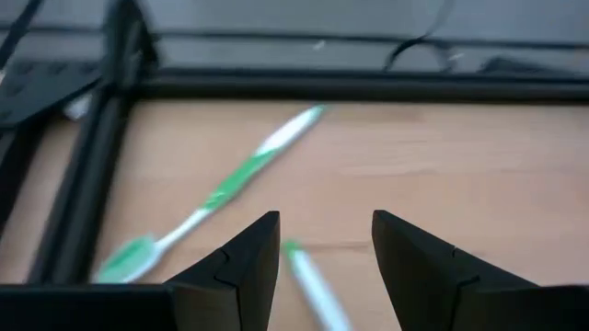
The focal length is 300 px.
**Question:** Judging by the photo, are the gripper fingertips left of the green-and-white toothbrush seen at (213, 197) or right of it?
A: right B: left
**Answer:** A

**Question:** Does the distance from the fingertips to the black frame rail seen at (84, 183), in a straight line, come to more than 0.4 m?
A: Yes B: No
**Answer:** B

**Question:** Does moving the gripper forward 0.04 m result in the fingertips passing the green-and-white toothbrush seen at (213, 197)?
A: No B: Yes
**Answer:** A

